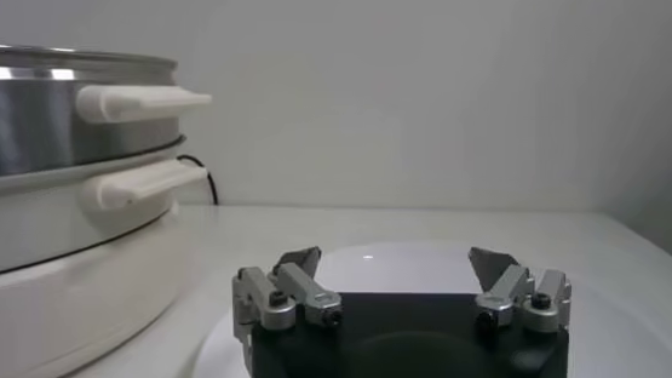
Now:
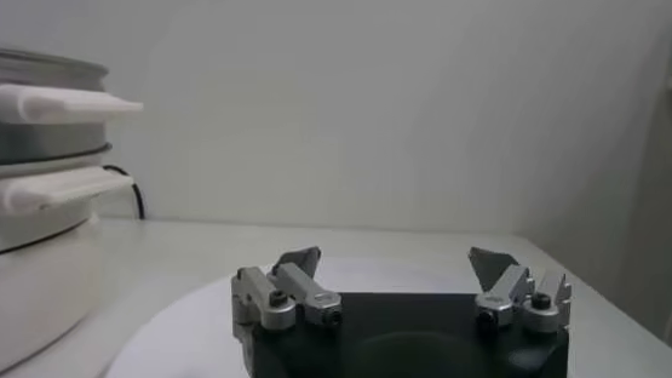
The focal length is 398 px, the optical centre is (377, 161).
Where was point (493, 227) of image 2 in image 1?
[570, 204]
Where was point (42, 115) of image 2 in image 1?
[122, 114]
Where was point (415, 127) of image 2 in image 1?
[482, 101]
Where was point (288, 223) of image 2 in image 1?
[354, 204]
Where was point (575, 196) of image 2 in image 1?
[667, 168]
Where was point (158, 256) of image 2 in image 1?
[234, 240]
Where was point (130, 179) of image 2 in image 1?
[204, 171]
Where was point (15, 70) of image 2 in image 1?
[96, 71]
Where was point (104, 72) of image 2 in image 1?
[174, 65]
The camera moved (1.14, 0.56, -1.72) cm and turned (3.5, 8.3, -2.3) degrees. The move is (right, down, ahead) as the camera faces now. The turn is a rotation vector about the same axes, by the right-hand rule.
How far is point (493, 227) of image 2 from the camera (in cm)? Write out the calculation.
In image 1: (570, 204)
Lens distortion: small
Without the rotation = (570, 204) rotated by (-3.5, -8.3, 2.3) degrees = (502, 232)
Disparity in x = 502 - 493 = 9 px, too small to triangulate
Depth ≈ 66.6 cm
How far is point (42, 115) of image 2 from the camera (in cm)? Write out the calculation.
In image 1: (122, 114)
Lens distortion: small
Without the rotation = (122, 114) rotated by (-3.5, -8.3, 2.3) degrees = (36, 122)
Disparity in y = 122 - 115 = 7 px, too small to triangulate
Depth ≈ 24.1 cm
